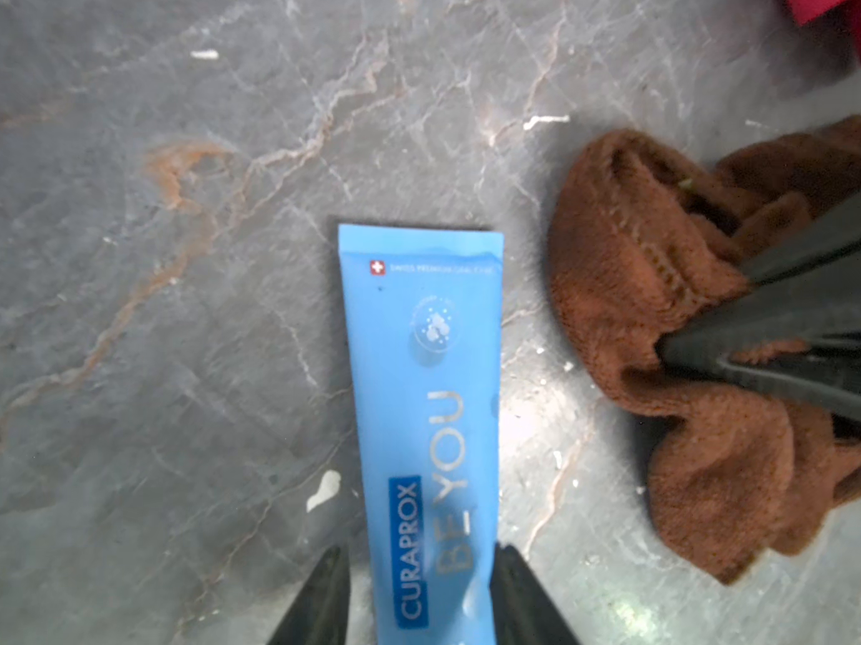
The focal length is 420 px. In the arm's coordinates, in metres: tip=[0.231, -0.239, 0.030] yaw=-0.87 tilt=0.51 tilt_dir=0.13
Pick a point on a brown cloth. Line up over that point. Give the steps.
Brown cloth: pixel (731, 487)
Where the gripper would land: (415, 554)
Gap right in the picture ≈ 0.094 m
Gap up in the picture ≈ 0.006 m
Picture right, in the arm's axes = (cos(yaw), sin(yaw)) = (cos(-0.87), sin(-0.87)) = (0.645, -0.764)
Picture up, in the arm's axes = (-sin(yaw), cos(yaw)) = (0.764, 0.645)
Move = gap right × picture right + gap up × picture up = 0.094 × (0.645, -0.764) + 0.006 × (0.764, 0.645) = (0.065, -0.068) m
New position = tip + move = (0.231, -0.239) + (0.065, -0.068) = (0.296, -0.307) m
Distance to move = √(0.065² + (-0.068)²) = 0.094 m
Lined up before the move (within 0.02 m)? 0.094 ≥ 0.02, so no
